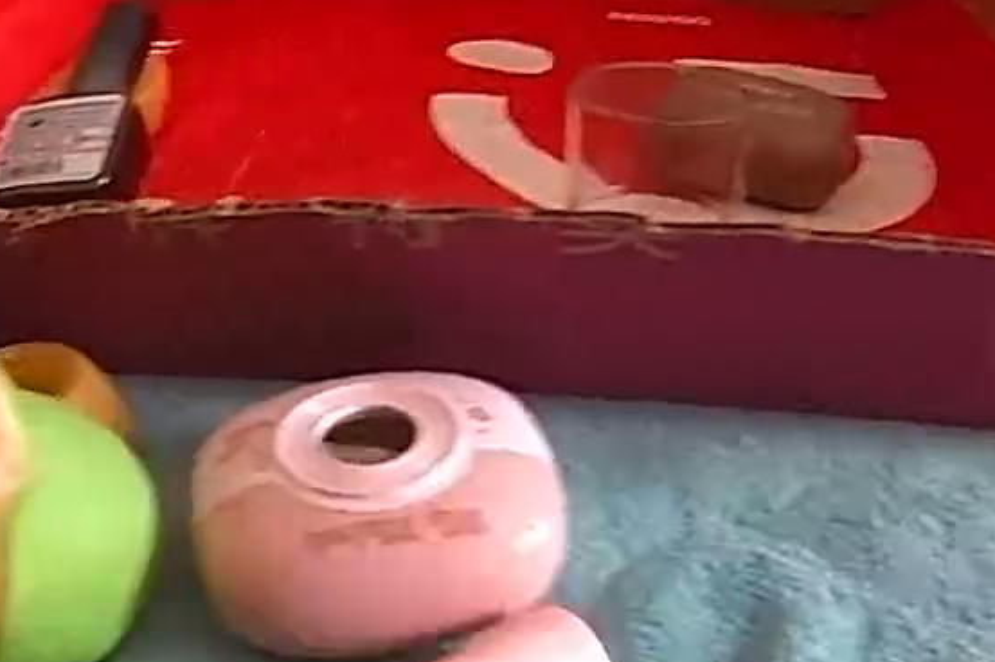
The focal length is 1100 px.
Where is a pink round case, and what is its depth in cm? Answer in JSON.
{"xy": [382, 509], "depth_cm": 13.8}
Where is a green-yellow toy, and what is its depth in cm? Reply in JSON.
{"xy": [4, 536], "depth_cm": 12.4}
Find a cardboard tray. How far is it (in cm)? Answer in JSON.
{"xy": [409, 312], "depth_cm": 17.5}
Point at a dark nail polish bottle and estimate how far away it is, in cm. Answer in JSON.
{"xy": [76, 114], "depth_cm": 22.8}
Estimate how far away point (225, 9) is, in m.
0.38
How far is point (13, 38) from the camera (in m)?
0.32
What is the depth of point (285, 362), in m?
0.19
